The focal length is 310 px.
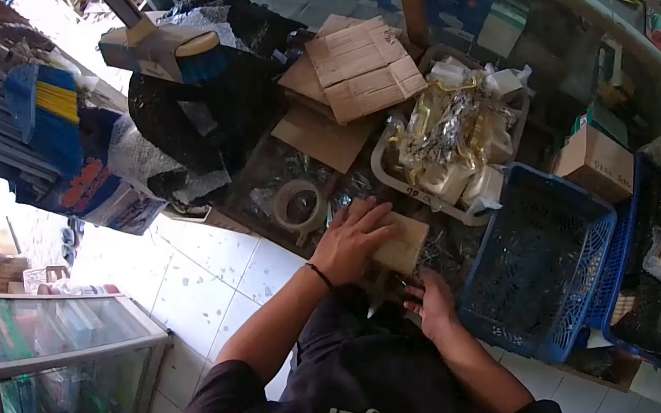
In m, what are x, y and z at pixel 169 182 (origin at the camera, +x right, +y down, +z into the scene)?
(-0.294, -0.046, 0.511)

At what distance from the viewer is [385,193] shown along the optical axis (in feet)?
1.997

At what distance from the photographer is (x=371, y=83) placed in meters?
0.494

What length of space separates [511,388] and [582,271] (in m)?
0.284

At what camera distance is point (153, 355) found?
1224mm

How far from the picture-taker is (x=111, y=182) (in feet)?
1.863

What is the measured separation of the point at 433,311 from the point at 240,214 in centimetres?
41.5

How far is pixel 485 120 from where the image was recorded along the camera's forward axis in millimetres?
487

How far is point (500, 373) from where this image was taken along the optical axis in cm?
34.2

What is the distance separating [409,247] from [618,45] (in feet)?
2.131

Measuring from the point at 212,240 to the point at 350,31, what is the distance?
48.03 inches

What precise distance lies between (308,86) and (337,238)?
0.285 m

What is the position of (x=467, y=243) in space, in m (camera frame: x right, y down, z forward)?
(0.259, 0.070, 0.545)

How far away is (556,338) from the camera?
418 mm

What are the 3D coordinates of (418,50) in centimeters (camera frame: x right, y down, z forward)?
(17.0, -31.7, 54.9)

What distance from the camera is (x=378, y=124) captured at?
1.893ft

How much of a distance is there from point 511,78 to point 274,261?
1.176 metres

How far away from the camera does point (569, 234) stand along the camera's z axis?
464 millimetres
